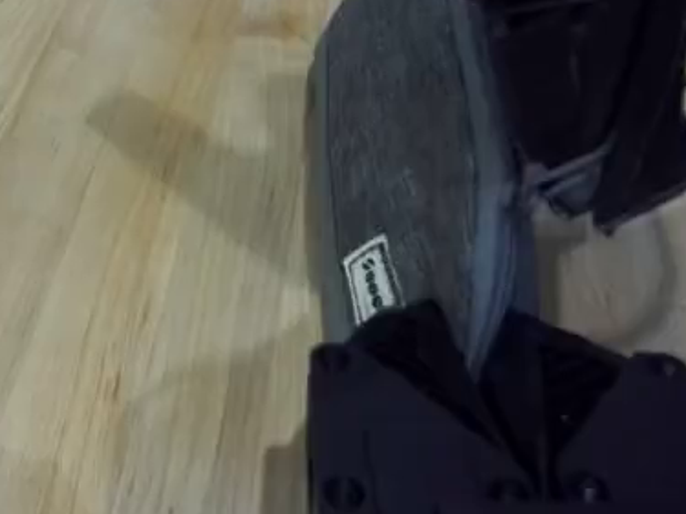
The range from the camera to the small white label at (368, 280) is 208 millimetres.
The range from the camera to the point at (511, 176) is 183 millimetres.
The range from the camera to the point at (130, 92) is 317 millimetres.
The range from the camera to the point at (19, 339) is 243 millimetres.
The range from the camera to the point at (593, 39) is 155 millimetres.
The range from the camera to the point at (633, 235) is 305 millimetres.
